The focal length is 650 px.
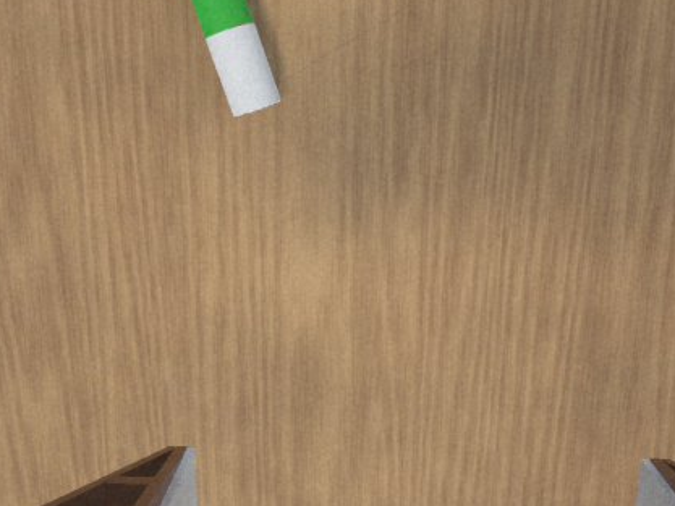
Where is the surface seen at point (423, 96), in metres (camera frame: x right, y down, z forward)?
(0.025, -0.047, 0.190)

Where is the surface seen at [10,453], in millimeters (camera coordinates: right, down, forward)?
(-111, 68, 228)

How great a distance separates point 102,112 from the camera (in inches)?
7.63

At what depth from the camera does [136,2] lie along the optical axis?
0.605ft

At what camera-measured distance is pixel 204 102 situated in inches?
7.57

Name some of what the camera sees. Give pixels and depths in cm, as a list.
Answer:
- battery (225,18): 17.2 cm

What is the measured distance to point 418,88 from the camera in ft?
0.62

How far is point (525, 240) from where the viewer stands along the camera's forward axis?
203mm

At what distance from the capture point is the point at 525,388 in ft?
0.71

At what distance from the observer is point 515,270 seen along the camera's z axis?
20.6cm

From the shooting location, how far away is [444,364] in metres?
0.21

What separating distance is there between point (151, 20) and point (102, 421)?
0.432 feet
